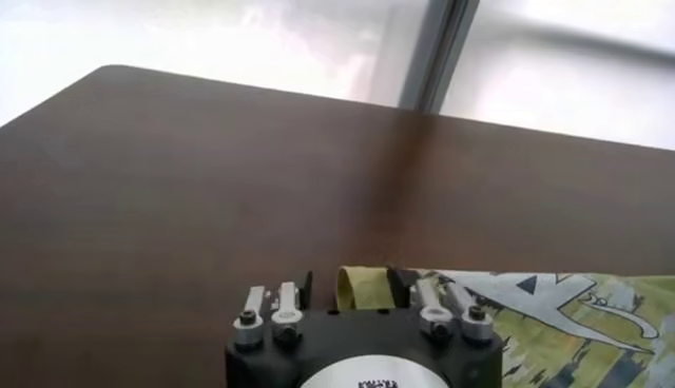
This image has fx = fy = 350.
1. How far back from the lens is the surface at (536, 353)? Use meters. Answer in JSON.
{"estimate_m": 0.21}
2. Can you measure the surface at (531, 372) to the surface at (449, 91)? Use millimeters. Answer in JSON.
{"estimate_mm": 660}
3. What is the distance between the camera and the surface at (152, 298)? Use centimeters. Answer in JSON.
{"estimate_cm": 21}
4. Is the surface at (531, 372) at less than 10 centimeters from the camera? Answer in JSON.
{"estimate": false}
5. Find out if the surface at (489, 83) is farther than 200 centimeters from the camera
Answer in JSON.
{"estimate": false}
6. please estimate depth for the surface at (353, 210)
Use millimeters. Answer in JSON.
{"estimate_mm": 323}
